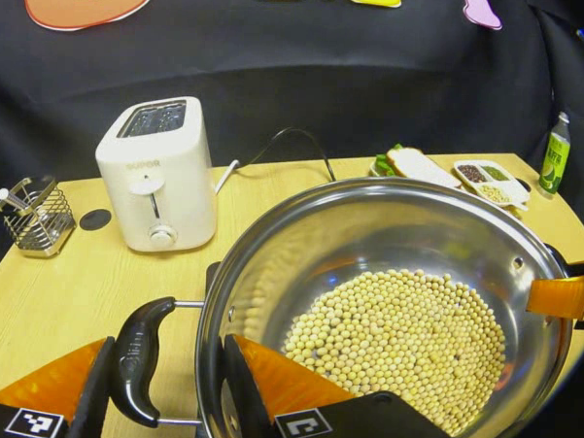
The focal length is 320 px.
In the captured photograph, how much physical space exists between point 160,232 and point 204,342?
238mm

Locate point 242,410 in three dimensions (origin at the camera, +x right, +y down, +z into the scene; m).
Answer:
(-0.010, 0.072, 0.085)

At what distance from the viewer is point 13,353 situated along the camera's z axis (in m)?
0.195

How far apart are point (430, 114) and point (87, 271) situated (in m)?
0.816

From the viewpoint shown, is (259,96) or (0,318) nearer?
(0,318)

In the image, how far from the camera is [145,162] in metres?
0.273

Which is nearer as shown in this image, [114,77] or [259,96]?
[114,77]

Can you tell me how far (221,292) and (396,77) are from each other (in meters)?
0.672

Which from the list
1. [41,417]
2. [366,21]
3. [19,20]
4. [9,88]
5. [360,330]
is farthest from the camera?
[366,21]

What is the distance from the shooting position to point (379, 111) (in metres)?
0.651

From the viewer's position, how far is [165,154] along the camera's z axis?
277 millimetres

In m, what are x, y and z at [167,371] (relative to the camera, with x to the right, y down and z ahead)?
(-0.097, 0.157, 0.230)

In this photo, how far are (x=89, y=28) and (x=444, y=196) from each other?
60.0 centimetres

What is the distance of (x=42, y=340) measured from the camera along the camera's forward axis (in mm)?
222

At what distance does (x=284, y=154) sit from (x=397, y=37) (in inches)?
16.34

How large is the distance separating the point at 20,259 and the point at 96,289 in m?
0.150

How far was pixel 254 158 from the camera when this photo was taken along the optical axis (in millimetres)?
618

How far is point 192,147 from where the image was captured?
29.2 centimetres

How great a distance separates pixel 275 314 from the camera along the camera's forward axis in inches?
8.10

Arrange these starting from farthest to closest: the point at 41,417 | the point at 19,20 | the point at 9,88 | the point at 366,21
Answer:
1. the point at 366,21
2. the point at 9,88
3. the point at 19,20
4. the point at 41,417

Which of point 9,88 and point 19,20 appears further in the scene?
point 9,88

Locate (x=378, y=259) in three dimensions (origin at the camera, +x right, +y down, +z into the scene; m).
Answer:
(0.075, 0.038, 0.255)

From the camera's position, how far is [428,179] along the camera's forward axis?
0.479m
